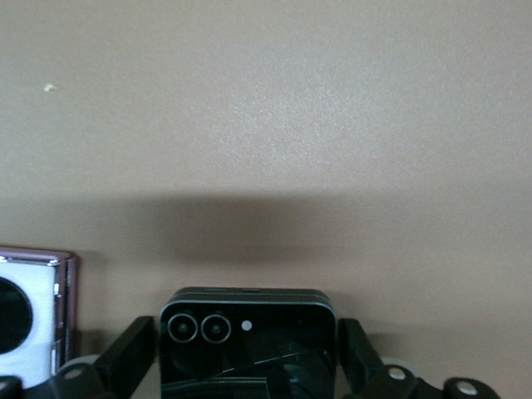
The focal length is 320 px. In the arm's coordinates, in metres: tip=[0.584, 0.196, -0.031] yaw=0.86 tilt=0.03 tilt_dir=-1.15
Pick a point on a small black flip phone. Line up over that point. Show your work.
Small black flip phone: pixel (249, 348)
Going straight down, the gripper lands at: (248, 324)
Gap right in the image ~ 0.003 m
Gap up in the image ~ 0.008 m (measured parallel to the ground, though from here the point appears below the landing spot)
Image right, in the arm's axes = (cos(yaw), sin(yaw)) = (cos(0.86), sin(0.86)) = (0.652, 0.758)
Image up, in the arm's axes = (-sin(yaw), cos(yaw)) = (-0.758, 0.652)
Move = gap right * image right + gap up * image up = 0.003 * (0.652, 0.758) + 0.008 * (-0.758, 0.652) = (-0.004, 0.007) m
Target = tip + move = (0.584, 0.196) + (-0.004, 0.007) = (0.580, 0.203) m
Length of the move = sqrt((-0.004)**2 + 0.007**2) = 0.008 m
Lined up already (within 0.02 m)? 0.008 < 0.02, so yes
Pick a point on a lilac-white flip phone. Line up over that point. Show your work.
Lilac-white flip phone: pixel (29, 307)
Going straight down, the gripper lands at: (248, 324)
Gap right in the image ~ -0.082 m
Gap up in the image ~ 0.027 m
Image right, in the arm's axes = (cos(yaw), sin(yaw)) = (cos(0.86), sin(0.86)) = (0.652, 0.758)
Image up, in the arm's axes = (-sin(yaw), cos(yaw)) = (-0.758, 0.652)
Move = gap right * image right + gap up * image up = -0.082 * (0.652, 0.758) + 0.027 * (-0.758, 0.652) = (-0.074, -0.045) m
Target = tip + move = (0.584, 0.196) + (-0.074, -0.045) = (0.510, 0.151) m
Length of the move = sqrt((-0.074)**2 + (-0.045)**2) = 0.087 m
Lined up already (within 0.02 m)? 0.087 >= 0.02, so no
